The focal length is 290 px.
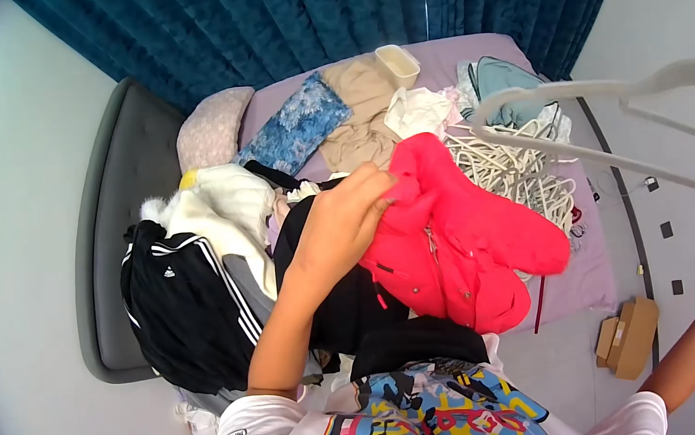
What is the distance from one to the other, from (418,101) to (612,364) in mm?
1834

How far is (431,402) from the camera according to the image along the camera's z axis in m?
0.277

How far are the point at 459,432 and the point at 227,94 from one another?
180.9cm

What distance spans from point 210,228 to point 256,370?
2.102 ft

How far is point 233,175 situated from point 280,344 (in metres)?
1.001

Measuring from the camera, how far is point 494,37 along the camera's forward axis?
4.228 feet

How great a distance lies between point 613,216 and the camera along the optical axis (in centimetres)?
126.9

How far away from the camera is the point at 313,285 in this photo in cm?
29.2

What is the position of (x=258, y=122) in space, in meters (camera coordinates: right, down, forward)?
(-0.522, -0.545, 1.575)

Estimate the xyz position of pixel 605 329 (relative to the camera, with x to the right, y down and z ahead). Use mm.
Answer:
(1474, 668, 1101)

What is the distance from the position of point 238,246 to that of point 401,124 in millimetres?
840

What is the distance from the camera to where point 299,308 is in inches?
11.94

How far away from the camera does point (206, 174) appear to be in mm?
1220

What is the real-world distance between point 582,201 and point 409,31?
1.264m

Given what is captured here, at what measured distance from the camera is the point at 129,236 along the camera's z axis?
908 mm

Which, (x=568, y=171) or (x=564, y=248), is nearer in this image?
(x=564, y=248)

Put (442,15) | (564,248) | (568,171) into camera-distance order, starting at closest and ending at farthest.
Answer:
1. (564,248)
2. (568,171)
3. (442,15)

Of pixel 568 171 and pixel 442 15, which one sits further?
pixel 442 15

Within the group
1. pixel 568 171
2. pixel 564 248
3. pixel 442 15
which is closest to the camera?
pixel 564 248

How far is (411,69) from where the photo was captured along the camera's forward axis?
1.268m

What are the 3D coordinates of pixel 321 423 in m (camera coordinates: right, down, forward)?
(-0.034, 0.217, 0.254)

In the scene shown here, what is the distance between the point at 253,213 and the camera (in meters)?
1.096
